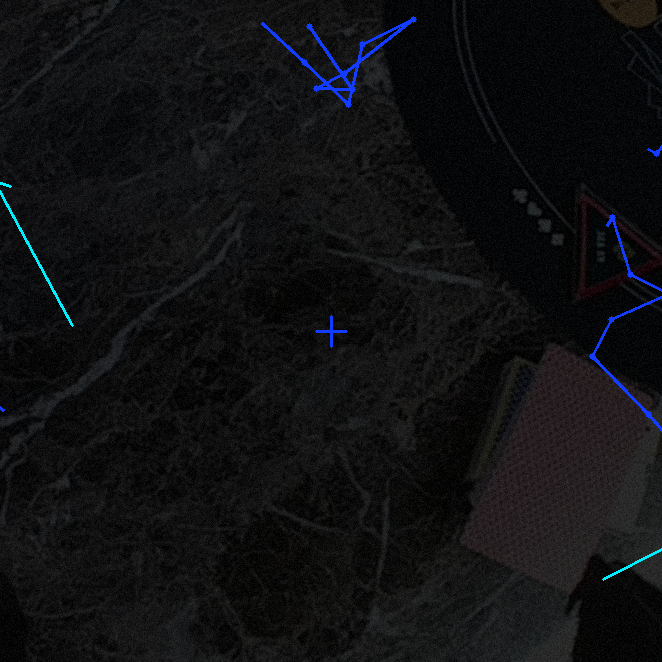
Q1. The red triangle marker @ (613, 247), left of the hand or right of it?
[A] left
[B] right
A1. B

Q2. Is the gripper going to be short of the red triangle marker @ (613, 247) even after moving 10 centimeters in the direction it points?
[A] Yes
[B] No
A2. A

